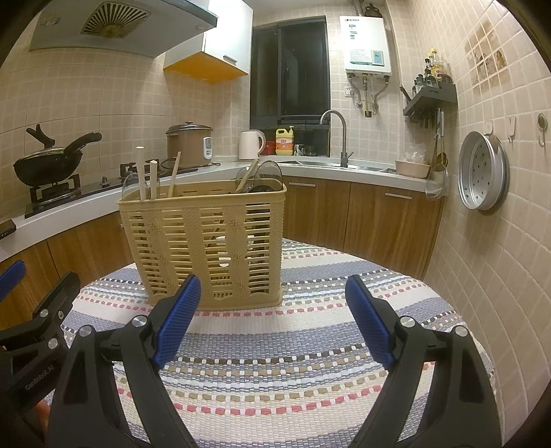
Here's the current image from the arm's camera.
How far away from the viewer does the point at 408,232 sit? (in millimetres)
Roughly 1009 mm.
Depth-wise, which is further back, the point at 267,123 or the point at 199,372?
the point at 267,123
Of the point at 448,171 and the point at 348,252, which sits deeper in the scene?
It would be the point at 348,252.
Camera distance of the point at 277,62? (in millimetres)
It's about 1735 mm away.
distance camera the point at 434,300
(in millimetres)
Its depth is about 248 mm.
